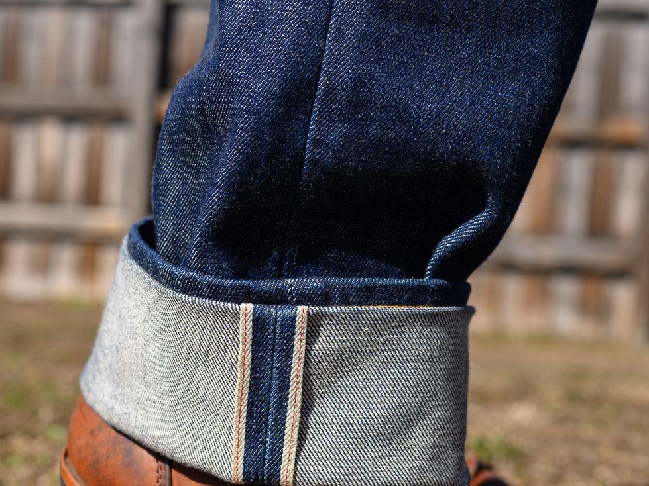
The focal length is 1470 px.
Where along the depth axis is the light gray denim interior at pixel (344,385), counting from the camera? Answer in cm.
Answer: 59.8 centimetres.
